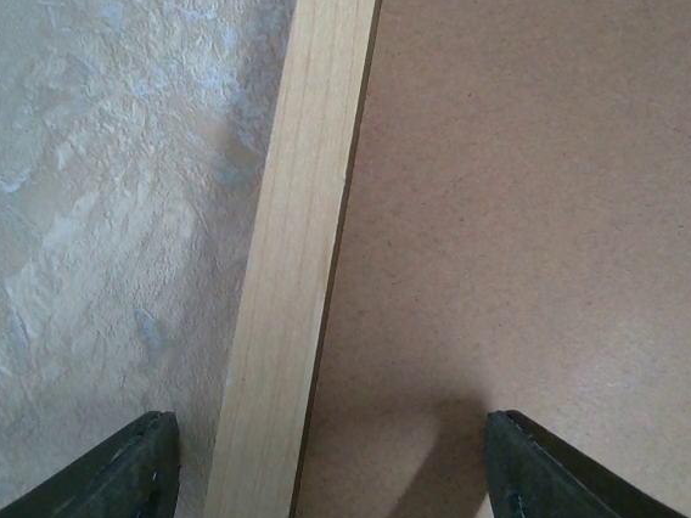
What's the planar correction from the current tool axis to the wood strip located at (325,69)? 0.1 cm to the left, 6.8 cm up.
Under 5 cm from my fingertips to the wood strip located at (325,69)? No.
